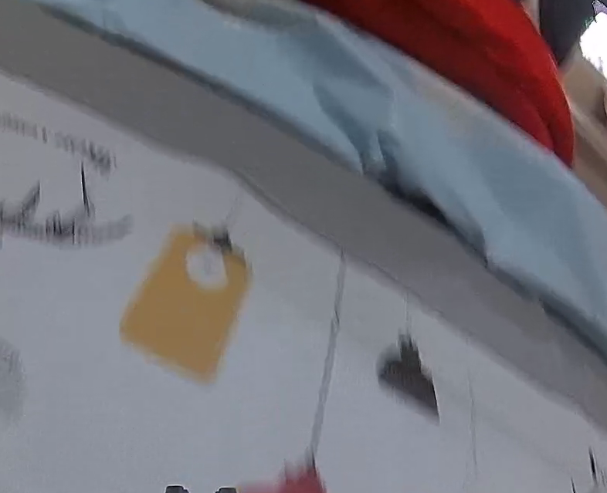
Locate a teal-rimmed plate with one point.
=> Teal-rimmed plate not visible.
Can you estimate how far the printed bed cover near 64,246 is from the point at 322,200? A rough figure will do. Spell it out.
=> Twenty-six centimetres.
